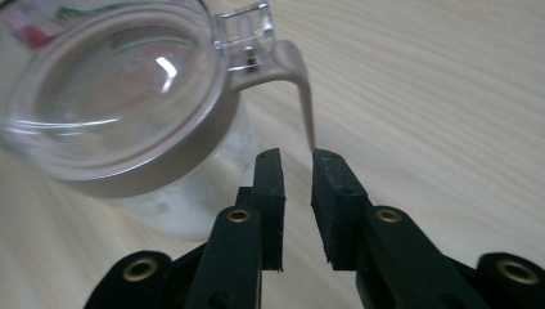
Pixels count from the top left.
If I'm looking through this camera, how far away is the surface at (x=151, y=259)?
60 millimetres.
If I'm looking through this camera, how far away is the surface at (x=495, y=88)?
183 millimetres.
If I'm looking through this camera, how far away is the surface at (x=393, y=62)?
203 millimetres.
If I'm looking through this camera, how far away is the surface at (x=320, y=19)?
232 millimetres.
